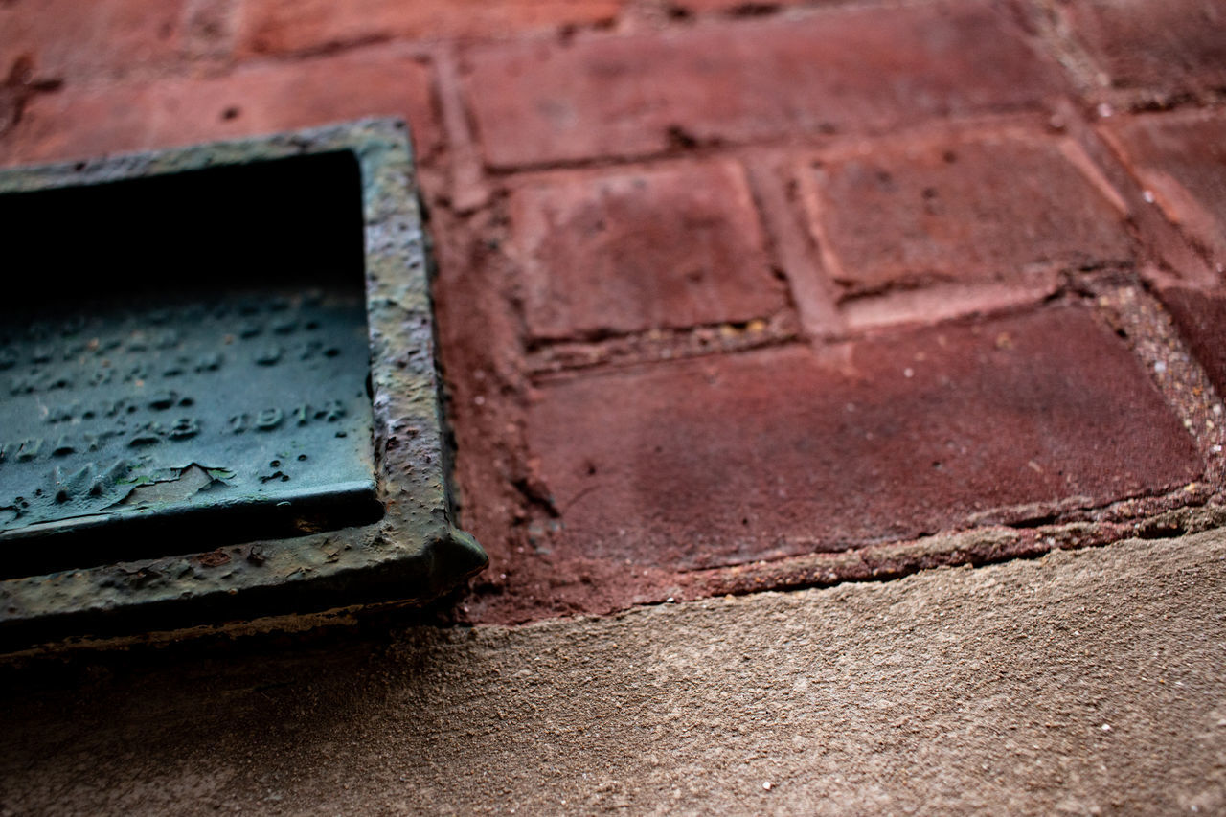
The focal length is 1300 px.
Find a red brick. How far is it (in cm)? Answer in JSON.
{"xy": [852, 444], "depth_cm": 42.4}
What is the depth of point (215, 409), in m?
0.417
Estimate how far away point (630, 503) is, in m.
0.416
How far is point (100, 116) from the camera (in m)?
0.549
